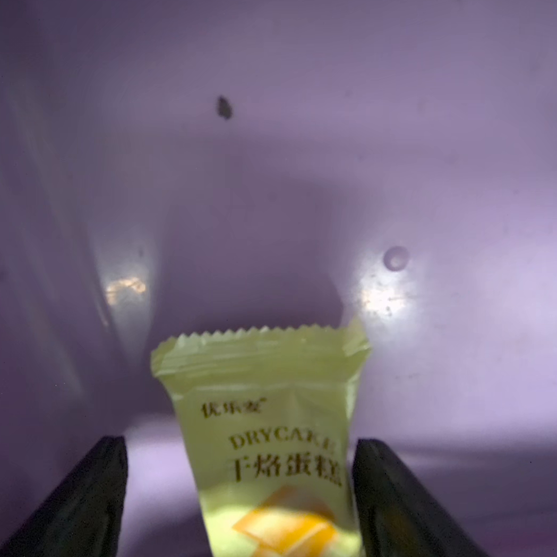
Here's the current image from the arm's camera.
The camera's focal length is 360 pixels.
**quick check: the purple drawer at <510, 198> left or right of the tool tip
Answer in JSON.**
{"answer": "right"}

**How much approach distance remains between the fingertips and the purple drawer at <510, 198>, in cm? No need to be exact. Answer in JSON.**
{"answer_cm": 2}

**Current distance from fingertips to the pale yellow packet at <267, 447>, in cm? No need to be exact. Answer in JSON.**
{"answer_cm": 1}

